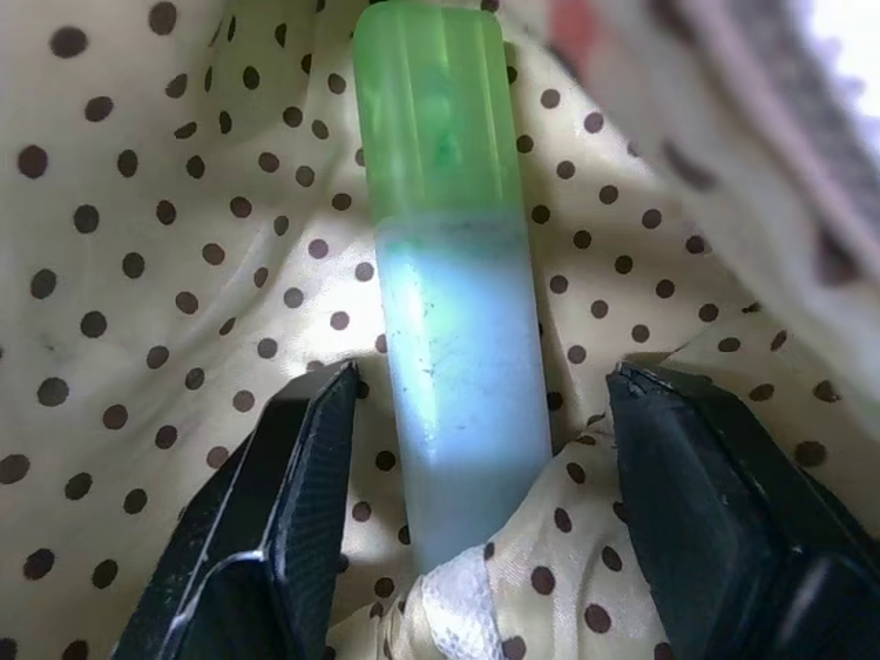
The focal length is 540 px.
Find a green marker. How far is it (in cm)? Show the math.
Location: (448, 277)
Edge pixels: (381, 290), (531, 272)
Size in the image = √((531 − 381)² + (290 − 272)²) = 151 px
Actual size ≈ 2.6 cm
Depth = focal length × actual size ÷ size in the image = 540 × 2.6 ÷ 151 = 9.3 cm
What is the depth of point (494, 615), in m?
0.078
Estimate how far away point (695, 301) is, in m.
0.105
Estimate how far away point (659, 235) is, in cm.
10.5
